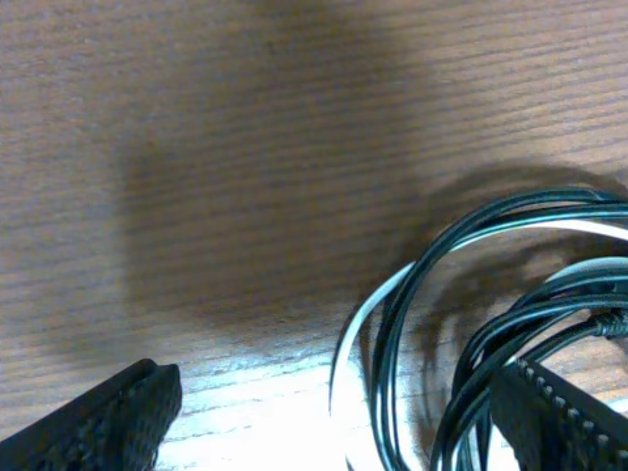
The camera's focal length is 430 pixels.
[request] Check: the spot at pixel (7, 183) nearer than 30 centimetres to camera? Answer yes or no.
[reply] Yes
[request] How far back from the lens is the spot at pixel (160, 37)? (Unit: centimeters) Round it. Don't use digits.
[reply] Twelve centimetres
[request] What is the distance between the spot at pixel (160, 37) and the spot at pixel (325, 170), measured point to point? (Unit: centimeters) Round it. Don't use digits.
[reply] Six centimetres
[request] Could you estimate how far the spot at pixel (155, 383) is from the camera? (Unit: centimeters) Round it. Don't use digits.
[reply] Ten centimetres
[request] Find the depth of the spot at pixel (325, 170). (Unit: centimeters) Round it. Don't use digits.
[reply] Thirteen centimetres
